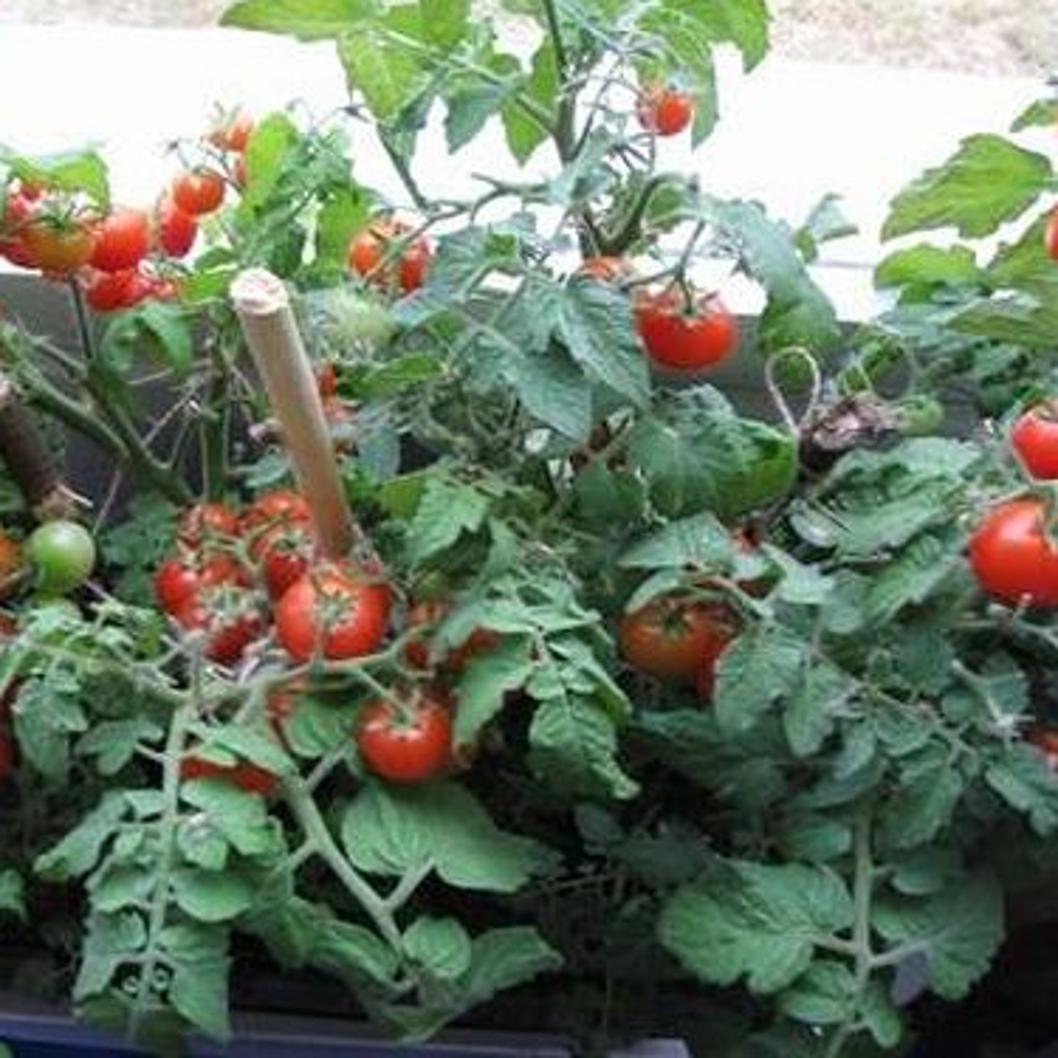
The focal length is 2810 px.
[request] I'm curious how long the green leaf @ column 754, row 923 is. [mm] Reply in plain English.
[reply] The object referred to as the green leaf @ column 754, row 923 is roughly 54 mm long.
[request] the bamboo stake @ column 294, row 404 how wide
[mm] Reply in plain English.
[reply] The true width of the bamboo stake @ column 294, row 404 is 13 mm.
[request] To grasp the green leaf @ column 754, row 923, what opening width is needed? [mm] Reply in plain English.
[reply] To grasp the green leaf @ column 754, row 923, the gripper must open about 37 mm.
